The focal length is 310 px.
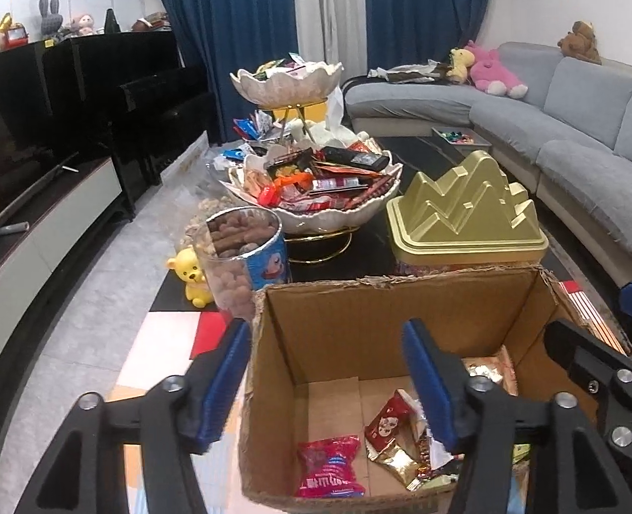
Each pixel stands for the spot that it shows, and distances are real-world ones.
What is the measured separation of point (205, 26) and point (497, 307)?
106.88 inches

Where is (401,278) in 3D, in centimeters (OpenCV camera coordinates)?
(6.2, 1.6, 21.8)

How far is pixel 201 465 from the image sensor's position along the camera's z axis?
24.4cm

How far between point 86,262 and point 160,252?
471 mm

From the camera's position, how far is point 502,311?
24.0 cm

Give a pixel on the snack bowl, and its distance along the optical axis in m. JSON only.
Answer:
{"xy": [315, 205], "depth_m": 0.421}

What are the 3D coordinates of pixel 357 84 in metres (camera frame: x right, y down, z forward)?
(0.275, -1.168, 1.854)

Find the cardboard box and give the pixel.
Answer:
(280, 411)

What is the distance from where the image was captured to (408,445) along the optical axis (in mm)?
239

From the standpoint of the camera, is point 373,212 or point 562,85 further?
point 562,85

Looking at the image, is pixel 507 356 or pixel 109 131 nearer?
pixel 507 356

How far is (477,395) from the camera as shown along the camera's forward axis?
0.227 ft

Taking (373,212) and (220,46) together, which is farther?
(220,46)

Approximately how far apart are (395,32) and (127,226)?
240.5 cm

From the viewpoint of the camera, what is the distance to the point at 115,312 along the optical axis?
97.8 centimetres

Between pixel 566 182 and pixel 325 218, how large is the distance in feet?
3.322

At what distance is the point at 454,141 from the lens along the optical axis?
148.6 cm

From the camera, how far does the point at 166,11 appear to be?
1744mm

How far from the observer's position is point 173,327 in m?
0.392
